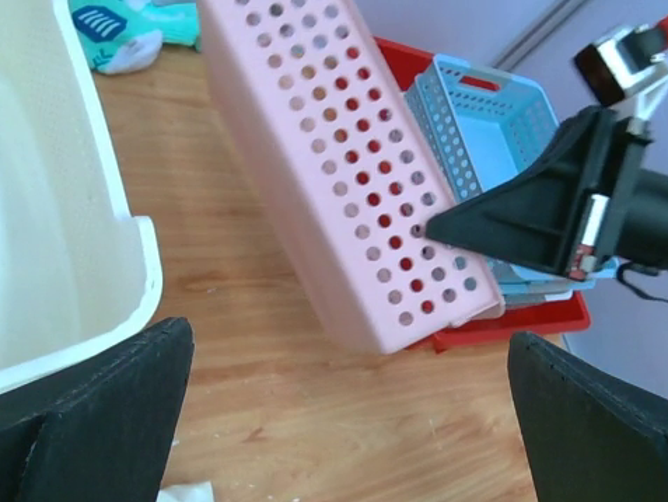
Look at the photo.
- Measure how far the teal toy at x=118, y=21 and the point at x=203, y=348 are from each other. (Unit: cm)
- 36.8 cm
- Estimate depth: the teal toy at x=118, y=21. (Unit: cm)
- 60.5 cm
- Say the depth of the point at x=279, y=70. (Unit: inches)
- 13.2 in
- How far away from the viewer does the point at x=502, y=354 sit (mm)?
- 725 mm
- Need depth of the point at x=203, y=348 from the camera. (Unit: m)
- 0.525 m
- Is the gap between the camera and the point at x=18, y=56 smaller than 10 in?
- No
